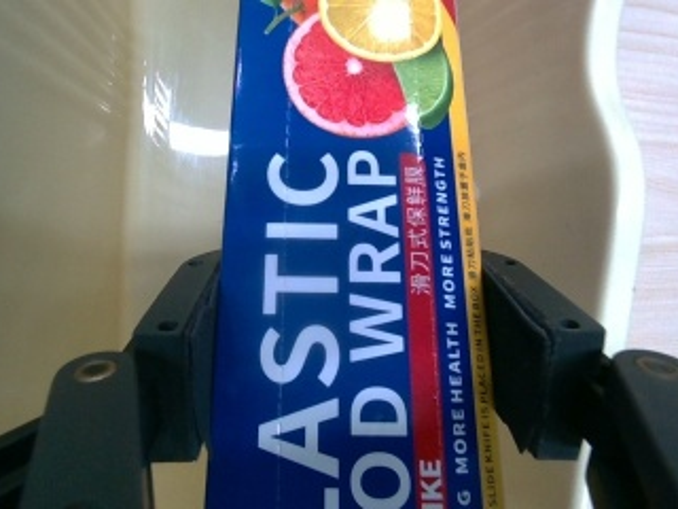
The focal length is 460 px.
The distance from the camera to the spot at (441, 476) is 8 centimetres.
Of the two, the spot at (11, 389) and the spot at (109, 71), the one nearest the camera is the spot at (11, 389).
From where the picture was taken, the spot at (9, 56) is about 11 centimetres away.
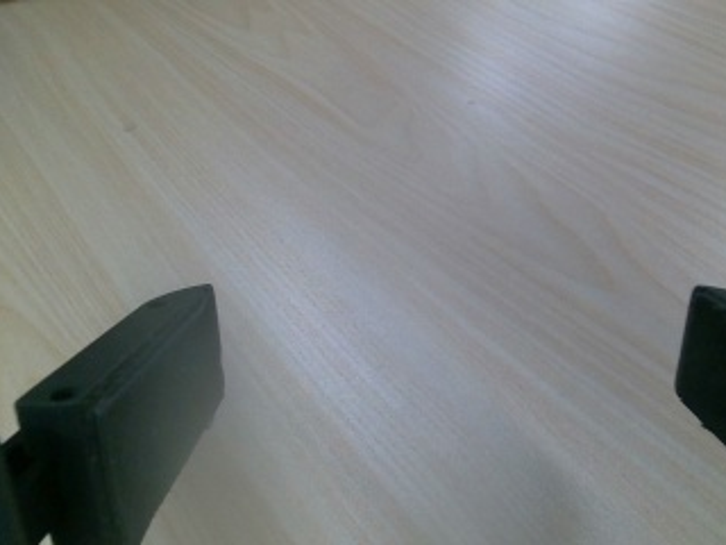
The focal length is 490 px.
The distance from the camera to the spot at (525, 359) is 16 centimetres.
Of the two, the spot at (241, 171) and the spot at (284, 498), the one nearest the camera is the spot at (284, 498).
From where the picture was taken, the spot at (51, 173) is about 23 centimetres away.
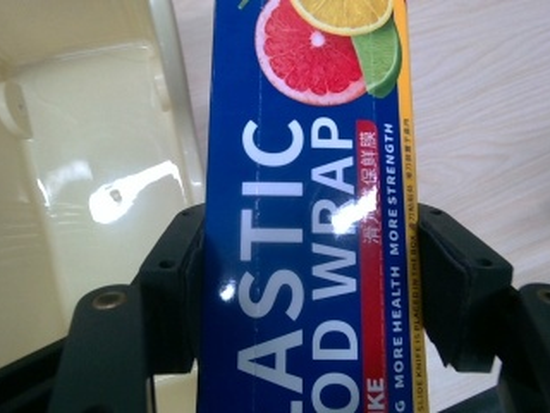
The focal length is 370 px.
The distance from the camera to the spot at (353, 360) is 8 centimetres.
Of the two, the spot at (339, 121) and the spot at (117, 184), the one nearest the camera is the spot at (339, 121).
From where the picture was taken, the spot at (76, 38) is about 34 centimetres away.
